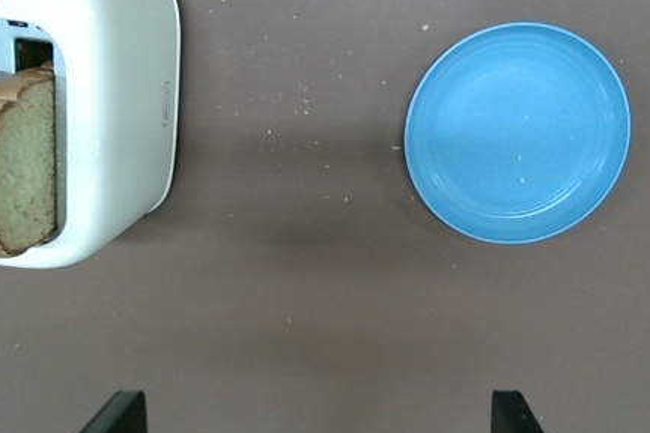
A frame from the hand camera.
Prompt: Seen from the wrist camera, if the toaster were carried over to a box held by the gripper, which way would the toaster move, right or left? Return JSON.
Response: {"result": "right"}

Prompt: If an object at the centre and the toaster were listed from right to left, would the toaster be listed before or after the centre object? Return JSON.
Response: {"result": "after"}

